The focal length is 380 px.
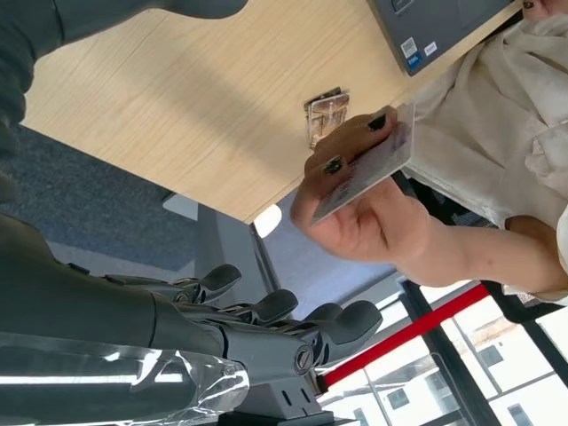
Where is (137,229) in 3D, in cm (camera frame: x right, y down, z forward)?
(-66.7, 7.5, 171.7)

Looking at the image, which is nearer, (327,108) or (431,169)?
(327,108)

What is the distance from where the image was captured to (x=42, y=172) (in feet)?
4.367

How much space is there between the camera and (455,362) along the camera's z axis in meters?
2.998

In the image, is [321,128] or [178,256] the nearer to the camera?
[321,128]

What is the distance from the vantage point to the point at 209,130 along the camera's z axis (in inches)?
18.82

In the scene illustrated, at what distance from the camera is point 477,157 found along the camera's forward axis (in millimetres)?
750

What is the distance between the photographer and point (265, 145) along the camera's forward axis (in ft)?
1.750

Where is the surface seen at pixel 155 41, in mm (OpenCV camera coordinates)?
(-125, -167, 369)

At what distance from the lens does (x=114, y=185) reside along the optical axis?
1.473 m

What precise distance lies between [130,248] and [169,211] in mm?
305

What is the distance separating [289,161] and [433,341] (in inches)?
120.63

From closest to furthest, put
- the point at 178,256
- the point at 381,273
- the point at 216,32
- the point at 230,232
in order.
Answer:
the point at 216,32 < the point at 230,232 < the point at 178,256 < the point at 381,273

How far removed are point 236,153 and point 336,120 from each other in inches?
5.69

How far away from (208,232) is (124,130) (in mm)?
1039

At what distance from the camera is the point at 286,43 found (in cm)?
42.2

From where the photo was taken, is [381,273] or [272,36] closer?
[272,36]

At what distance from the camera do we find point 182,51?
0.387m

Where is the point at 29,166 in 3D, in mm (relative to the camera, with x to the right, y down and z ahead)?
(-882, -162, 1296)

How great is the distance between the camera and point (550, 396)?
2731 millimetres

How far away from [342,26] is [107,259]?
171.2 cm

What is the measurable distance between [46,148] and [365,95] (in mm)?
1173

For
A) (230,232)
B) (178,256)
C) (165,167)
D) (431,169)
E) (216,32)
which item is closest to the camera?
(216,32)
